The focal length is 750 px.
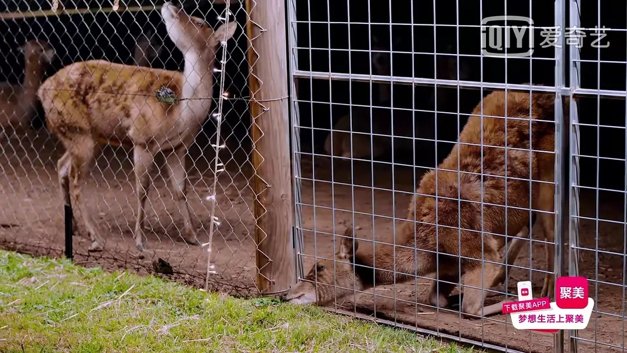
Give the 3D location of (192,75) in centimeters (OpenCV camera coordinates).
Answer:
(-94, -78, 578)

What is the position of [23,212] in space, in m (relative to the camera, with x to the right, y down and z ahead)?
(-2.73, 0.34, 7.04)

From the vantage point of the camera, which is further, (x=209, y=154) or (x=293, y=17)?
(x=209, y=154)

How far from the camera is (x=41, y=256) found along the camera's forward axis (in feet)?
17.8

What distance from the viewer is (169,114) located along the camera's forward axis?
5941mm

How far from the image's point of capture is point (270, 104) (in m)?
4.23

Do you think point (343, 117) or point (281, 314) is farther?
point (343, 117)

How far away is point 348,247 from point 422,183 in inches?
24.7

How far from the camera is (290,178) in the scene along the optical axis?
4.34 meters

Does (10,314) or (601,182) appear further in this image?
(601,182)

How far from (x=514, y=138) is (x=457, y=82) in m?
1.12

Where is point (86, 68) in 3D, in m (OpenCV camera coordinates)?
(-1.82, -0.86, 6.00)

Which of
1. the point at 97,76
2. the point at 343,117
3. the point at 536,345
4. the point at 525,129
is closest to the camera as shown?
the point at 536,345

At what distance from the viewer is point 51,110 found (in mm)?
6094

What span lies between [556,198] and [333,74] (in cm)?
133

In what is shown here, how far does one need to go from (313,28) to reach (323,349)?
6.52 m

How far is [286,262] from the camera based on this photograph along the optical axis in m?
4.38

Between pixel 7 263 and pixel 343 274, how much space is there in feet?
7.91

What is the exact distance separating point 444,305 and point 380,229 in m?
1.78

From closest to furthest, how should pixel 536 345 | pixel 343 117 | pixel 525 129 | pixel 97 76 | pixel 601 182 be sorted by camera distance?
pixel 536 345
pixel 525 129
pixel 97 76
pixel 601 182
pixel 343 117

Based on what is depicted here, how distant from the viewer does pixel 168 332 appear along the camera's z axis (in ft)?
12.9

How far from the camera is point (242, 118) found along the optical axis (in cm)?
1076

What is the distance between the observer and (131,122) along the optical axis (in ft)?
19.5
